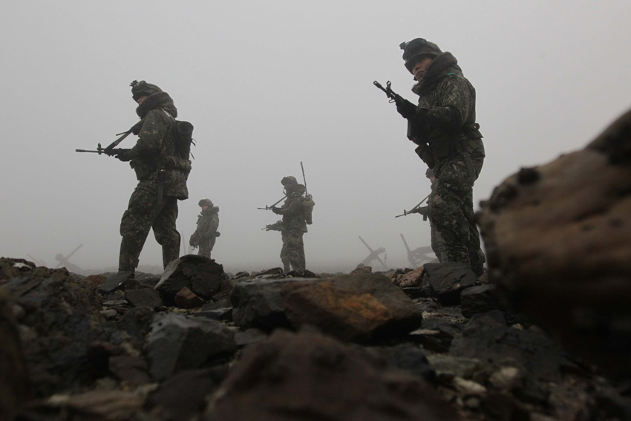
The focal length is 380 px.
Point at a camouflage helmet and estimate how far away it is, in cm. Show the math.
Pixel: (418, 51)
Edge pixels: (403, 56), (437, 45)
Size in pixels = √((437 − 403)² + (56 − 45)²) = 36 px
True size ≈ 28.1 cm
Distance = focal length × true size / size in pixels = 380 × 28.1 / 36 = 296.6 cm
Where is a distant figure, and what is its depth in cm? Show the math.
Pixel: (446, 145)
Edge pixels: (426, 40), (477, 274)
Size in pixels = √((477 − 426)² + (274 − 40)²) = 239 px
True size ≈ 168.9 cm
Distance = focal length × true size / size in pixels = 380 × 168.9 / 239 = 268.5 cm
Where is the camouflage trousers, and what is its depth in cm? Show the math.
Pixel: (456, 213)
Edge pixels: (450, 161), (477, 274)
Size in pixels = √((477 − 450)² + (274 − 161)²) = 116 px
True size ≈ 79.6 cm
Distance = focal length × true size / size in pixels = 380 × 79.6 / 116 = 260.8 cm
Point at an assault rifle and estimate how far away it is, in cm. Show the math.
Pixel: (115, 143)
Edge pixels: (75, 151), (142, 125)
Size in pixels = √((142 − 75)² + (151 − 125)²) = 72 px
True size ≈ 64.3 cm
Distance = focal length × true size / size in pixels = 380 × 64.3 / 72 = 339.4 cm
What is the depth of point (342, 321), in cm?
131.0
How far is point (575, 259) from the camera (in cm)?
86.0
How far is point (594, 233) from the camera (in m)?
0.870
